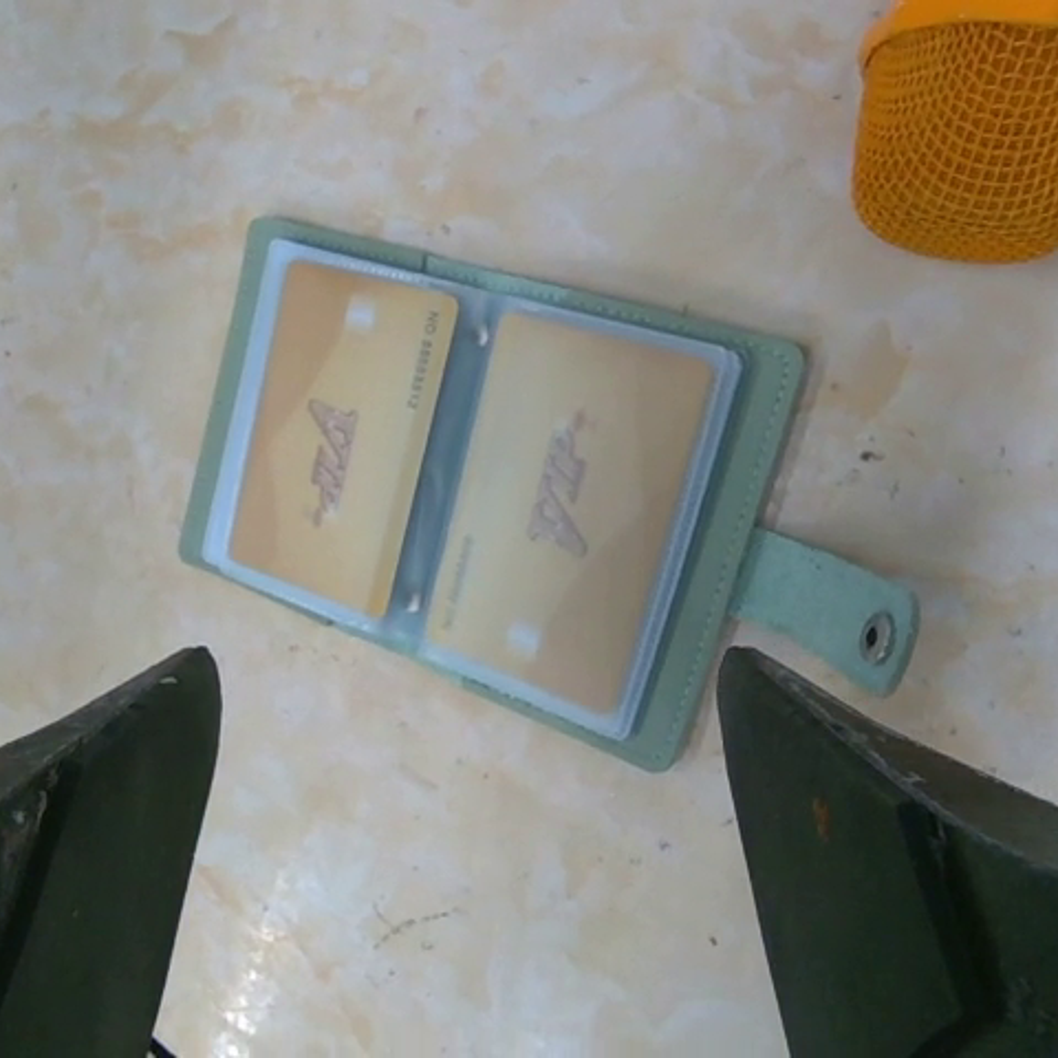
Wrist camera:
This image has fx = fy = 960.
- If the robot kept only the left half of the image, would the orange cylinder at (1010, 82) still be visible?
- no
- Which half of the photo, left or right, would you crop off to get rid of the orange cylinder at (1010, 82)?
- right
